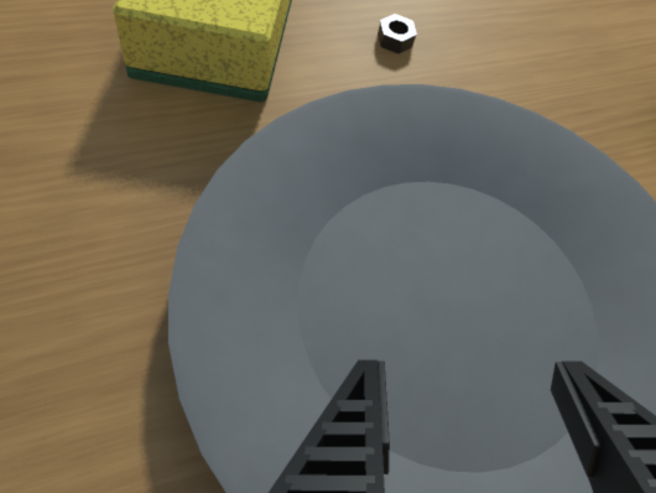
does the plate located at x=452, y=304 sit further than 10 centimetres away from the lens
Yep
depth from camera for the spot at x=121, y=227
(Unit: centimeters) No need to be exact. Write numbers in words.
Twenty-one centimetres
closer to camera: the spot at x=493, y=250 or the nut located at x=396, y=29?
The spot at x=493, y=250
